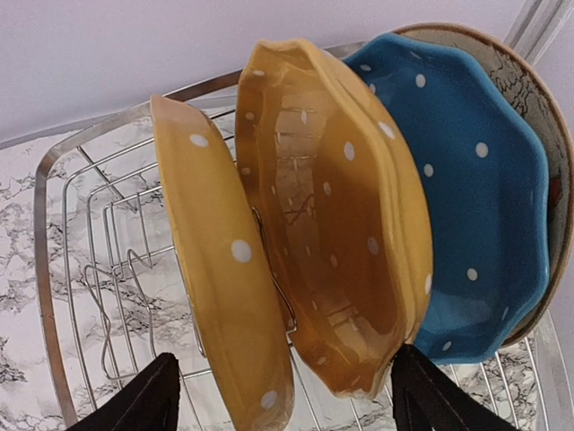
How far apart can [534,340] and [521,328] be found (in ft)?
0.67

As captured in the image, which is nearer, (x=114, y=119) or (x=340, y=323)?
(x=340, y=323)

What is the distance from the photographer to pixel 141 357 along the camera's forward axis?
0.803 feet

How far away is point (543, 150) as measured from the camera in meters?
0.08

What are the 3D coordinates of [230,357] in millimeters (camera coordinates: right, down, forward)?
(-13, 39, 77)

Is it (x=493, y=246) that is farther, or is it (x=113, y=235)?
(x=113, y=235)

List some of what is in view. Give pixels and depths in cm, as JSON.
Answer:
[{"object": "blue plate", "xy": [475, 197], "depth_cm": 12.8}, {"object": "cream plate", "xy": [538, 117], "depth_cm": 8.4}]

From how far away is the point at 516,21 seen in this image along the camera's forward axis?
227mm

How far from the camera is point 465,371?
0.23m

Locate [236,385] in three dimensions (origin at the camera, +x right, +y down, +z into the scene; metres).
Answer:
(-0.012, 0.048, 0.077)

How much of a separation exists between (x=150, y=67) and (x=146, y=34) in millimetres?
47

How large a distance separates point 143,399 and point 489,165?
15.7 centimetres

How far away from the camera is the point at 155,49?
0.28 metres

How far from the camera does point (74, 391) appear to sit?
0.757ft

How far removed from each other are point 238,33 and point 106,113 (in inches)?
8.23

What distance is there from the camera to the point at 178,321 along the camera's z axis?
25.7cm

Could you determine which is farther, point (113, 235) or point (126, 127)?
point (126, 127)

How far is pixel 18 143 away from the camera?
35.0 centimetres
